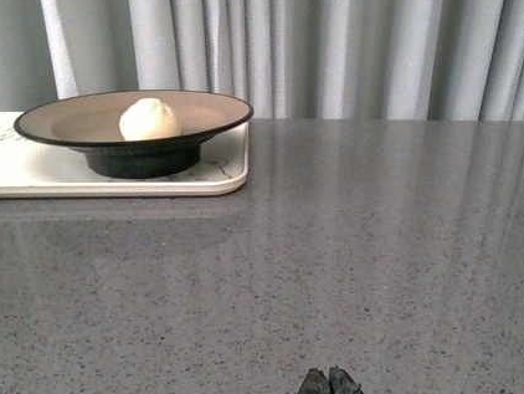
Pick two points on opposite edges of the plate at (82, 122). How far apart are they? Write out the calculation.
True span ≈ 17.2 cm
Edges: (19, 134), (217, 134)
Span in pixels = 217 - 19 = 198 px
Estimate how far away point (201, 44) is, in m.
0.634
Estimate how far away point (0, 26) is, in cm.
64.3
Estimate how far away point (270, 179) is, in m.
0.468
